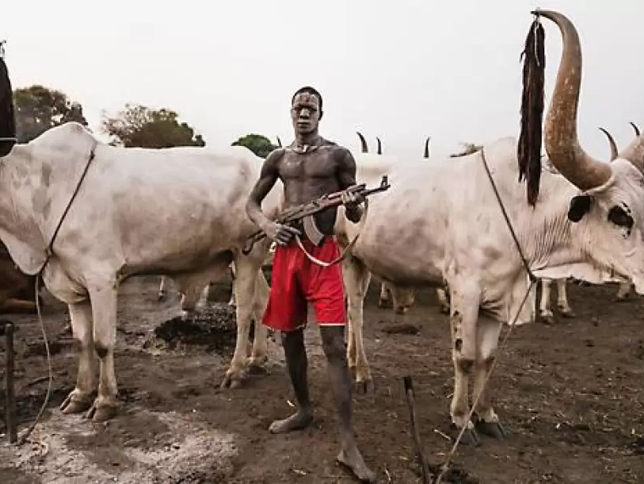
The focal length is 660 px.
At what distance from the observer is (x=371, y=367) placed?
6.87m

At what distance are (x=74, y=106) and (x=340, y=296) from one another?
22.7 metres

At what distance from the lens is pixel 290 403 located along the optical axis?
215 inches

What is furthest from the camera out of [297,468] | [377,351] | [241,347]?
[377,351]

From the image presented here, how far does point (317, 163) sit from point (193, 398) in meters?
2.56

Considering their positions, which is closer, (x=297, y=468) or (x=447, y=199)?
(x=297, y=468)

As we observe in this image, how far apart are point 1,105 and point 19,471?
3.02 m

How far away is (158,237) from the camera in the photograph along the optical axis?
542 cm

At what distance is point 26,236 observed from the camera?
522 centimetres

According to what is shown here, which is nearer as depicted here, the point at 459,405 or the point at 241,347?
the point at 459,405

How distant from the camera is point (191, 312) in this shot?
895 cm

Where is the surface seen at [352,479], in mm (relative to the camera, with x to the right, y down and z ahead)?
(183, 1412, 3954)

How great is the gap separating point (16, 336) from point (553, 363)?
20.9ft

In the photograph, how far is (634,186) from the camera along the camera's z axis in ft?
14.3

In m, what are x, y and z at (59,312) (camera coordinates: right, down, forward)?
(-3.90, 1.04, 9.71)

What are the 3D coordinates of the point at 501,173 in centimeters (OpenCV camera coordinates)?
(130, -50, 486)

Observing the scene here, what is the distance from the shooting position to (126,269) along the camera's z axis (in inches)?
209

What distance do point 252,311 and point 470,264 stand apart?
94.1 inches

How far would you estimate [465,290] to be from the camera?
15.5 feet

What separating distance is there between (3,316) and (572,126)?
26.6ft

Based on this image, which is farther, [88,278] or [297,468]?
[88,278]

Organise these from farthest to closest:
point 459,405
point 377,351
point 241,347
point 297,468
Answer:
1. point 377,351
2. point 241,347
3. point 459,405
4. point 297,468

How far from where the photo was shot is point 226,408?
17.5 feet
